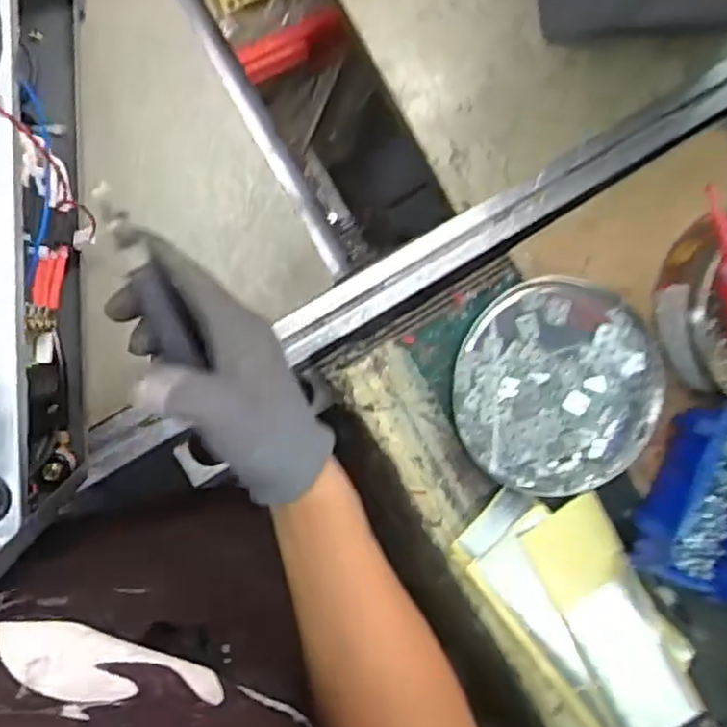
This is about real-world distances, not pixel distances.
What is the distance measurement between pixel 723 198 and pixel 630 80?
149 mm

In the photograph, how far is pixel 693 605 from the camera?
0.690 metres

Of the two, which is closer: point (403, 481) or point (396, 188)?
point (403, 481)

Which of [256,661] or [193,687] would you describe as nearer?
[193,687]

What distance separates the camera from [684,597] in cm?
68.8

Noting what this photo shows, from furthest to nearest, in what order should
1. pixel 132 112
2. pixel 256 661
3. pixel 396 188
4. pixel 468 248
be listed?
pixel 396 188 → pixel 468 248 → pixel 132 112 → pixel 256 661

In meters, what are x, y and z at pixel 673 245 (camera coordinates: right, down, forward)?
(0.288, -0.110, 0.649)

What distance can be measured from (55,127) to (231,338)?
291 mm

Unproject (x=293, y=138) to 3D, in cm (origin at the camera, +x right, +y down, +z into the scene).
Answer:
(-8.6, -27.8, 84.9)

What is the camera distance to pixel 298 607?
0.399 metres

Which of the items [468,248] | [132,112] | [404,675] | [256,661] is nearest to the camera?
[404,675]

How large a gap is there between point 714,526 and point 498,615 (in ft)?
0.706

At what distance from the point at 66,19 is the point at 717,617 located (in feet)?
2.575

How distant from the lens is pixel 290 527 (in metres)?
0.387

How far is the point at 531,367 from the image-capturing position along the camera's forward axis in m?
0.627

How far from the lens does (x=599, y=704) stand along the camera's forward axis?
0.688 meters

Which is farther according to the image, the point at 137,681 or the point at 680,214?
the point at 680,214

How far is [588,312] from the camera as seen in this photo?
0.631m

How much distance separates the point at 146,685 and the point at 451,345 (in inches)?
15.08

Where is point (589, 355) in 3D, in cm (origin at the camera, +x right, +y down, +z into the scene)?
(20.7, -0.8, 64.0)

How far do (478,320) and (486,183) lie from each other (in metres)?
0.126

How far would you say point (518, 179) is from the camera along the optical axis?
63.0 cm

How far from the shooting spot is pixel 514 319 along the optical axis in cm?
62.0
